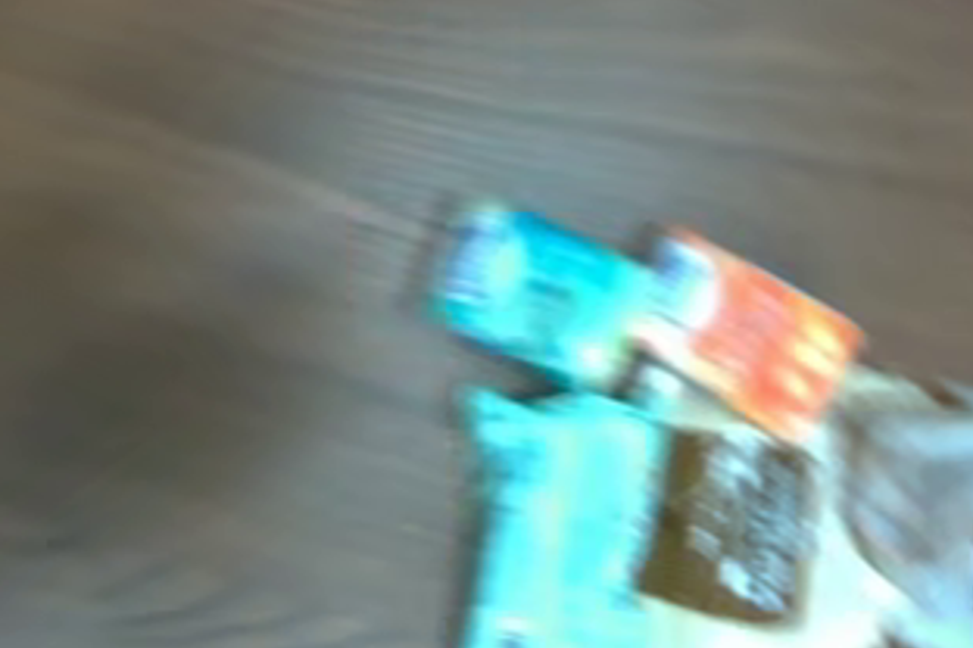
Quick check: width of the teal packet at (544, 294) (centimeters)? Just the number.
5.1
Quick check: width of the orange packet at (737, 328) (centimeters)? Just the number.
5.0
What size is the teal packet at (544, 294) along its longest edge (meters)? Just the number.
0.074
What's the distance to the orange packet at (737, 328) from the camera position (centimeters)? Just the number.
39.2
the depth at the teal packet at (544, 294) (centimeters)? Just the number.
38.4
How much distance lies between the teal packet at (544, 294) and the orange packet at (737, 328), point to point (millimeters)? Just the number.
79
